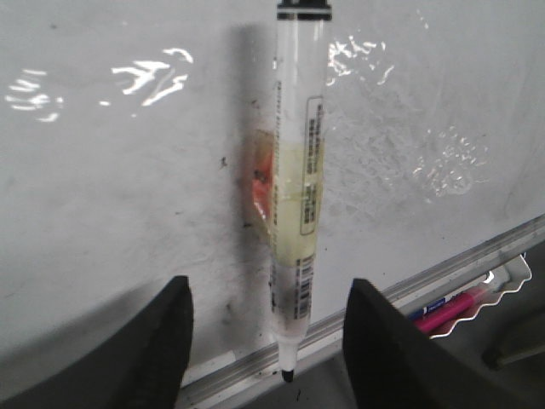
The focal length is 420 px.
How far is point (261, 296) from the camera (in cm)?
17.2
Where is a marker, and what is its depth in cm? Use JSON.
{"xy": [303, 19], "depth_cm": 10.9}
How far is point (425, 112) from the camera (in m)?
0.196
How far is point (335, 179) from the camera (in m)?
0.176
